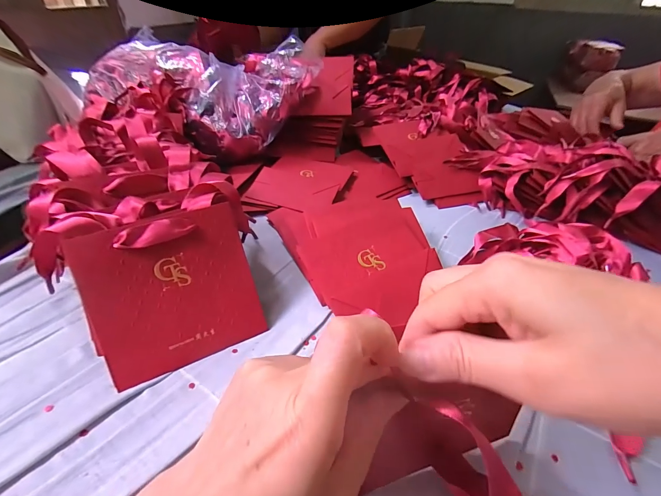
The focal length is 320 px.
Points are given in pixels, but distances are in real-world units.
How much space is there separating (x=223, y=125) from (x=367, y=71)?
0.646 m

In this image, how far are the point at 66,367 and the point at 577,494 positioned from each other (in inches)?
17.16

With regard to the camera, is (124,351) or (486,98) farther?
(486,98)

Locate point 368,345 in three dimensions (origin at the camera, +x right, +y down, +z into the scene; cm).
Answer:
(1.5, 3.8, 12.3)

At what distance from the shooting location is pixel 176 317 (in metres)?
0.301

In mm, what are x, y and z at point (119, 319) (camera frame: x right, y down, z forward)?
(-189, 64, 284)

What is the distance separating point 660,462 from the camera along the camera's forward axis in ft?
0.825

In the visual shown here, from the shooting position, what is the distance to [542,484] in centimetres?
23.8

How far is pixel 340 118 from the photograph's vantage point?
0.595 m

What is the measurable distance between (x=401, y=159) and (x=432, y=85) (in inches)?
19.92

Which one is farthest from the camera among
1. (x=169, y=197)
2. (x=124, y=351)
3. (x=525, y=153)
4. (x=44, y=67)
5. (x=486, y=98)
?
(x=486, y=98)

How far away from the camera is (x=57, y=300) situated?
35.9 centimetres

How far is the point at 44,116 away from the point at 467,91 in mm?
946

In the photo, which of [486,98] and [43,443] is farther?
[486,98]

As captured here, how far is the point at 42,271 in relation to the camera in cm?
28.2

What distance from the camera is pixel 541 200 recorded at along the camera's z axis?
19.17 inches

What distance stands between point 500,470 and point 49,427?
331 mm

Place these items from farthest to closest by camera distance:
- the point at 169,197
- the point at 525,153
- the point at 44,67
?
the point at 44,67 > the point at 525,153 > the point at 169,197

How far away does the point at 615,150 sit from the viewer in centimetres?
45.7

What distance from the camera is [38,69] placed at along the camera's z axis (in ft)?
1.910

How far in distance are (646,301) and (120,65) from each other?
2.482ft

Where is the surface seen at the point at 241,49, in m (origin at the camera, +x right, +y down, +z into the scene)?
(-0.286, -0.642, 1.024)

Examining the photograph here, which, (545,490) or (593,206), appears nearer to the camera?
(545,490)
